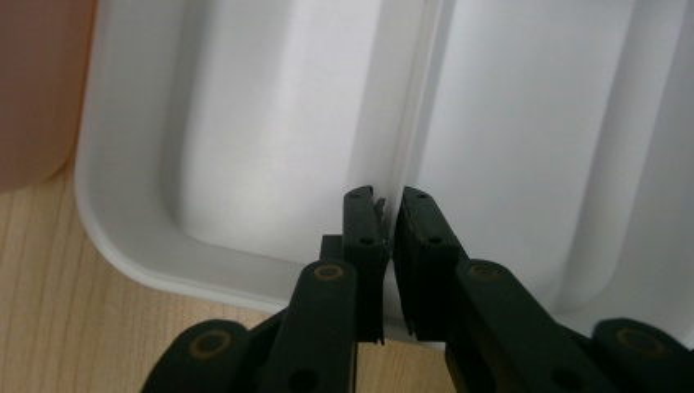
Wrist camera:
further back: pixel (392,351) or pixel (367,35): Pixel (392,351).
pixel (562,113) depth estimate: 9.4 centimetres.
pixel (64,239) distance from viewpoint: 11.6 centimetres.
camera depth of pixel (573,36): 9.2 centimetres.
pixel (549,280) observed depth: 9.9 centimetres.
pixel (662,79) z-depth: 9.2 centimetres.
